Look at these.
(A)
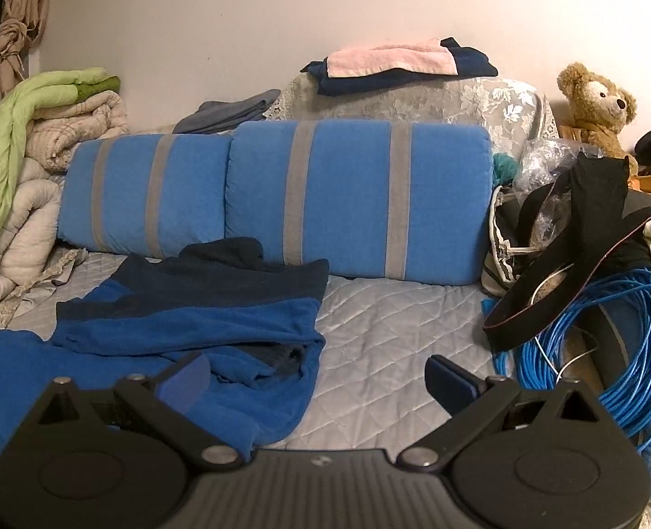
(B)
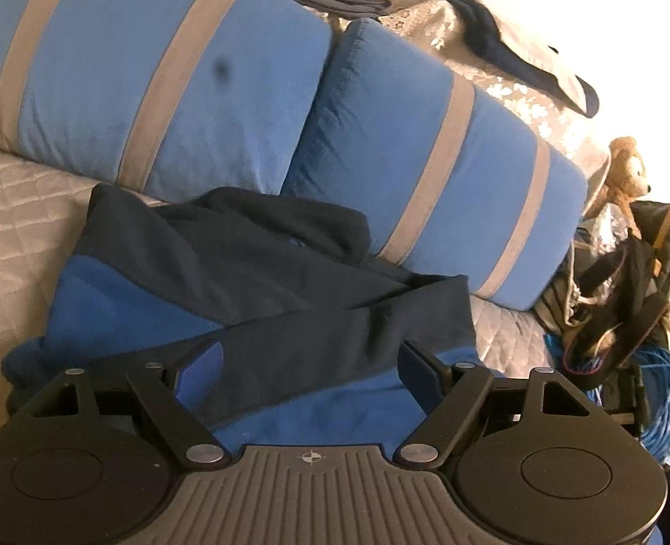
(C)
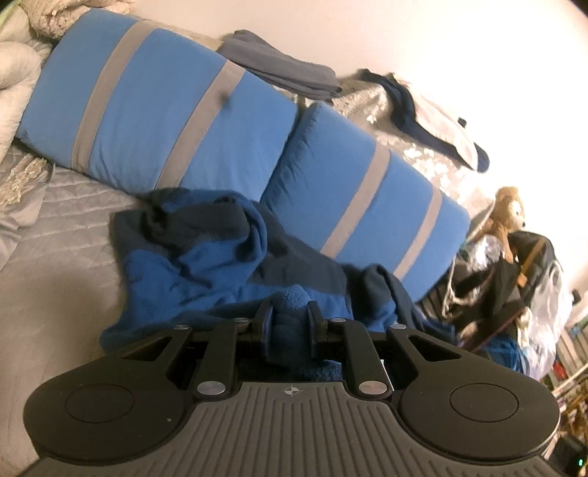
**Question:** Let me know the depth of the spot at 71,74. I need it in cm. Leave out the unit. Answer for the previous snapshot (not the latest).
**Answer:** 27

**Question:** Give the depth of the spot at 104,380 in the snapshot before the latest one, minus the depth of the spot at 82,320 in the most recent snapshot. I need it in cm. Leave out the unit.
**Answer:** -19

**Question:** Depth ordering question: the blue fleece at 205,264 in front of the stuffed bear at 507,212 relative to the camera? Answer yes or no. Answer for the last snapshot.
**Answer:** Yes.

